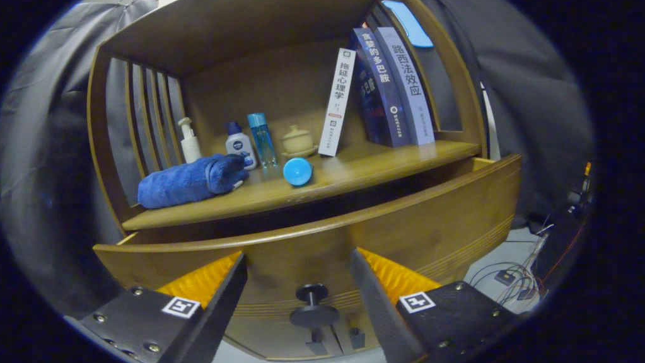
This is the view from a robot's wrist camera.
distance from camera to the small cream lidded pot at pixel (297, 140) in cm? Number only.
43.9
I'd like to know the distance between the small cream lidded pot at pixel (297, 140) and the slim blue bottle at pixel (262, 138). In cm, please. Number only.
8.5
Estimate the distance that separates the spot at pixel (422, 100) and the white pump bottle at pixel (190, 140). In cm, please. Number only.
49.7
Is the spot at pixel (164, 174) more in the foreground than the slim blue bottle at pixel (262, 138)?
yep
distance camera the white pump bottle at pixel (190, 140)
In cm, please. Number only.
40.9
